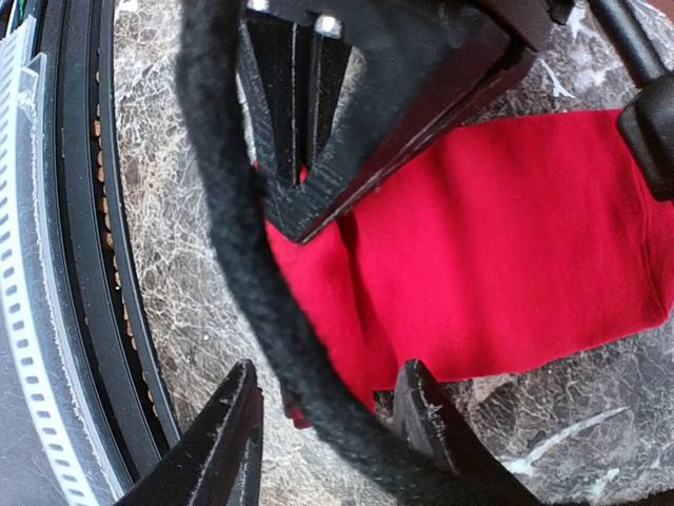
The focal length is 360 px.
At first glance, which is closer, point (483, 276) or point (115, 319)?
point (483, 276)

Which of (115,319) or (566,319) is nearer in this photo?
(566,319)

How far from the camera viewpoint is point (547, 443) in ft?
0.341

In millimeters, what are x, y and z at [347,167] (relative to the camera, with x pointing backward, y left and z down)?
(-75, -4, -18)

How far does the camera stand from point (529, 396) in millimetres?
106

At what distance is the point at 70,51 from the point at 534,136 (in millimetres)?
237

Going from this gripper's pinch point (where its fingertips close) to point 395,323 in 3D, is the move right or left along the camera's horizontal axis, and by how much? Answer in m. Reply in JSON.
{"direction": "right", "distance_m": 0.020}

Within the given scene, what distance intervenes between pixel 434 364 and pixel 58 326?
0.580 ft

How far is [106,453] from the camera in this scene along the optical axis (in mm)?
145

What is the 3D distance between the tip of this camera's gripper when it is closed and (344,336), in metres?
0.026

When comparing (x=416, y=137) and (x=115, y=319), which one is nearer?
(x=416, y=137)

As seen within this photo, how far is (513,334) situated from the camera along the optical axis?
0.328 feet

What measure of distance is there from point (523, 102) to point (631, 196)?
0.164 feet

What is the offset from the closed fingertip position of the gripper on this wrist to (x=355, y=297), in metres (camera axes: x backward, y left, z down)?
(-0.032, -0.008, -0.016)

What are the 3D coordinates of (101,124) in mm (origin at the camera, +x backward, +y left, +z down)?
(-143, 108, -62)

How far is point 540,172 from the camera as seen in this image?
0.327 ft

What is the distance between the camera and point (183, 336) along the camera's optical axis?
0.134 metres

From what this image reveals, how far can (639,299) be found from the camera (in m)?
0.091

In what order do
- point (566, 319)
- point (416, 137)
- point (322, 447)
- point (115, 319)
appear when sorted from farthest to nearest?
point (115, 319) > point (322, 447) > point (566, 319) > point (416, 137)

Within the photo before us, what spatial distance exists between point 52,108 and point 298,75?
0.168 metres

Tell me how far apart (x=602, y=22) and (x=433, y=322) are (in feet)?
0.456

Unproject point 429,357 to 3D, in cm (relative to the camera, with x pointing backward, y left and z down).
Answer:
(-10.7, -3.2, 3.3)

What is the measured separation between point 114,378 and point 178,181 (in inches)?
3.83

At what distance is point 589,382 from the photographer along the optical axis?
101 mm

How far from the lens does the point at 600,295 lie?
9.5 centimetres

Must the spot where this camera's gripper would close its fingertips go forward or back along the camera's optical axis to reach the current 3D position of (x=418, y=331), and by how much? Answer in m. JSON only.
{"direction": "forward", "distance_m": 0.028}

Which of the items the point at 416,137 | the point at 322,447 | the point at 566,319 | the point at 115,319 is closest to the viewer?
the point at 416,137
